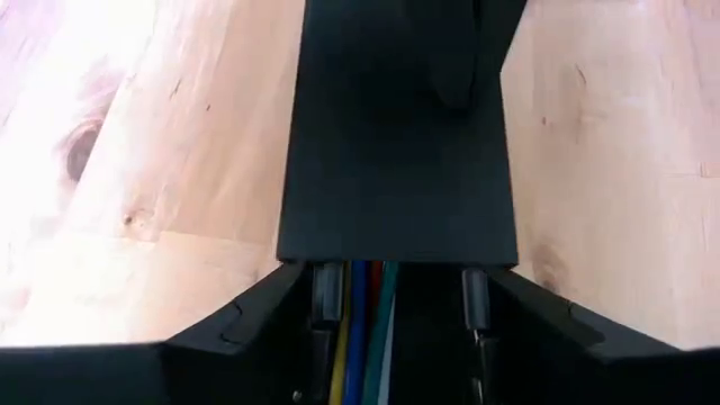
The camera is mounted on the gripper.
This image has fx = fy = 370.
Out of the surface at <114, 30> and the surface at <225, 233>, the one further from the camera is the surface at <114, 30>.
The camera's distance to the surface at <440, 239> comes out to 8.5 cm.
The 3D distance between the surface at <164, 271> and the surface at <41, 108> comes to 9.5 cm.
